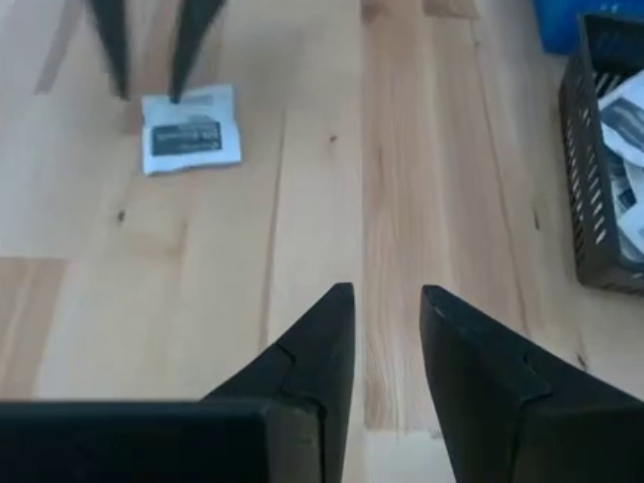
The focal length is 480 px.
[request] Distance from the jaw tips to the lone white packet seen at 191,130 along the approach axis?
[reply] Roughly 0.163 metres.
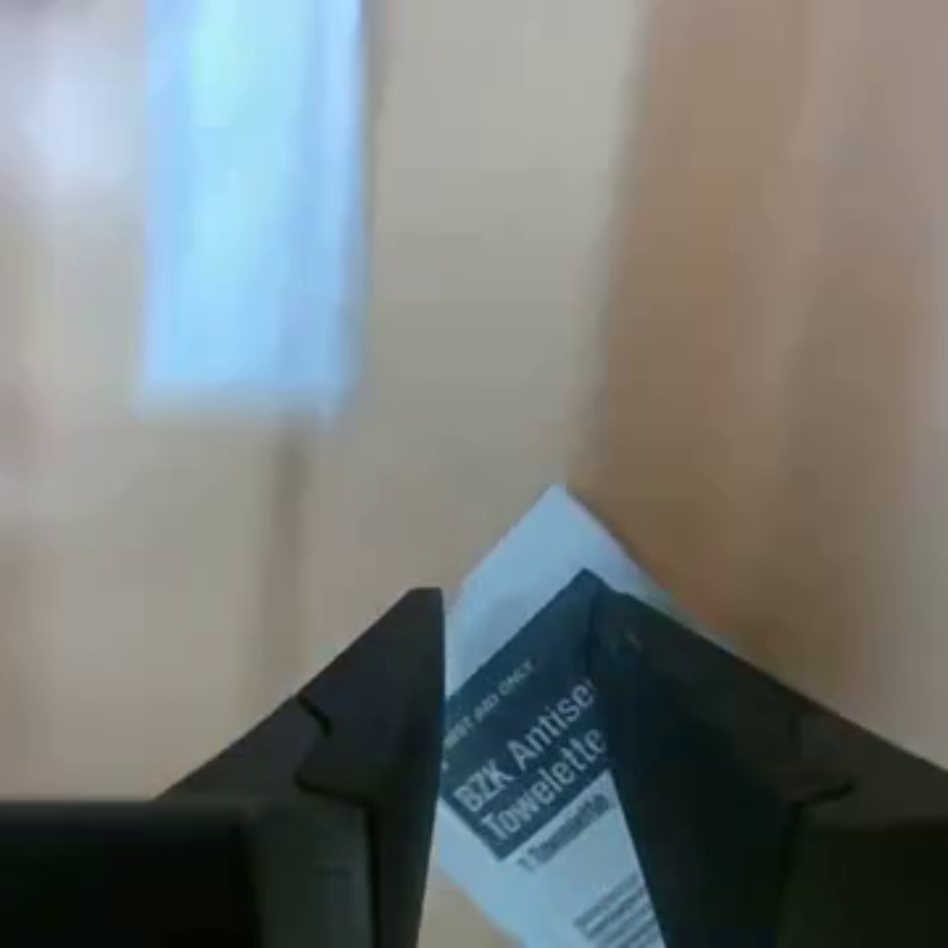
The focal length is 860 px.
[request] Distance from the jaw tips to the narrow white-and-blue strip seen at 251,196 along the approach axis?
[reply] Roughly 0.012 metres.
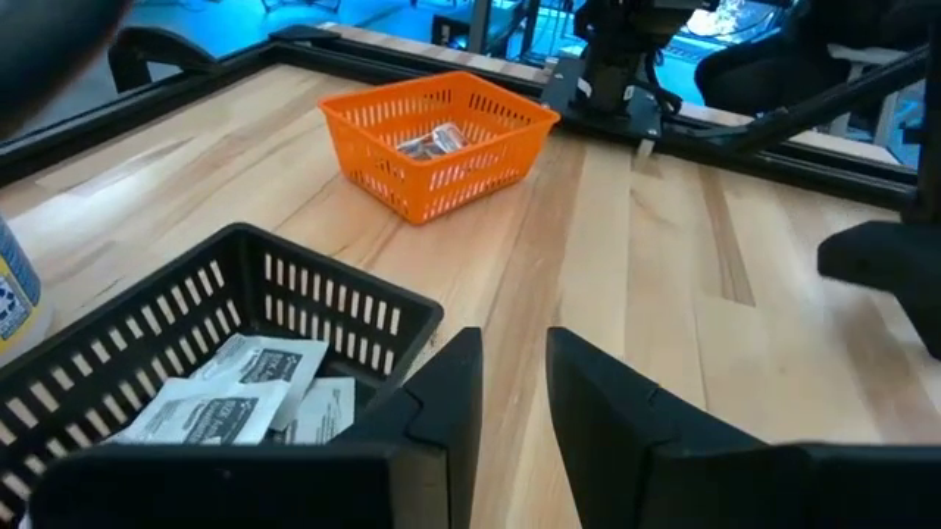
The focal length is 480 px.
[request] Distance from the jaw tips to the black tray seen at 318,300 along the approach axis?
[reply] Roughly 0.111 metres.
